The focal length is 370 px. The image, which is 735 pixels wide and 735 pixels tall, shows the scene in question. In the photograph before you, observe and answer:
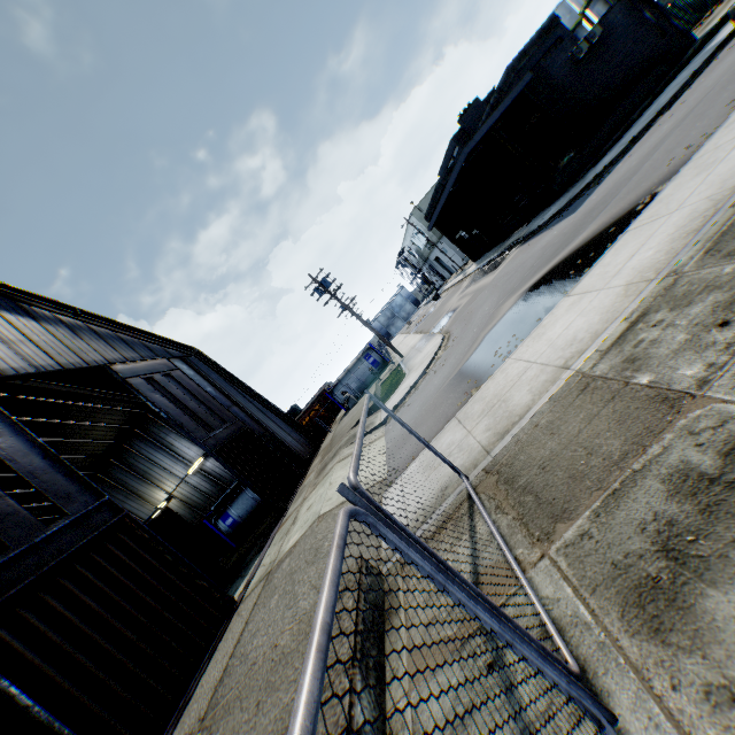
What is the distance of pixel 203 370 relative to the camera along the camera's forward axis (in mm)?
23781

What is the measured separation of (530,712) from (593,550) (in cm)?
131

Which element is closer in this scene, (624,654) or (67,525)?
(624,654)

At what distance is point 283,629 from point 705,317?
782 cm

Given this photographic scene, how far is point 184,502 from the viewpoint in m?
27.4

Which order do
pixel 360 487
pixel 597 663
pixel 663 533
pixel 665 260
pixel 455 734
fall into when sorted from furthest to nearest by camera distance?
pixel 665 260, pixel 455 734, pixel 663 533, pixel 597 663, pixel 360 487

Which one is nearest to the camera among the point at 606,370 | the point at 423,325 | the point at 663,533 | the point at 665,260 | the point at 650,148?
the point at 663,533

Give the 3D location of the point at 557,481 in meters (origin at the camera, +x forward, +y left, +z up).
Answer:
(4.20, -2.17, -1.30)

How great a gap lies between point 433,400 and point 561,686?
10.4m

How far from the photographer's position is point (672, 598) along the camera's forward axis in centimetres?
246

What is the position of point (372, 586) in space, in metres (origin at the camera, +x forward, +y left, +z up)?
(5.54, -0.08, -3.30)

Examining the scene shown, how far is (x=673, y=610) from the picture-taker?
241 cm

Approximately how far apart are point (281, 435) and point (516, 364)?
19.0m

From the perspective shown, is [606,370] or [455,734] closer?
[455,734]

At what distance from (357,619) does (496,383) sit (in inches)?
209

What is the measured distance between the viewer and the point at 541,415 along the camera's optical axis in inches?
218

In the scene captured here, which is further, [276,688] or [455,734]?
[276,688]

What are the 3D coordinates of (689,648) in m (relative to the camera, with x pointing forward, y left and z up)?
(2.20, -1.93, -1.68)

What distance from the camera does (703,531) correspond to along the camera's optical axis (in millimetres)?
2594

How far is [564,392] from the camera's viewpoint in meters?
5.46

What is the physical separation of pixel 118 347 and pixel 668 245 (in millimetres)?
21747

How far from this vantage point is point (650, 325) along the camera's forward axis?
16.0 ft

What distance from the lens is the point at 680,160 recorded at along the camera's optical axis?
9.20 meters
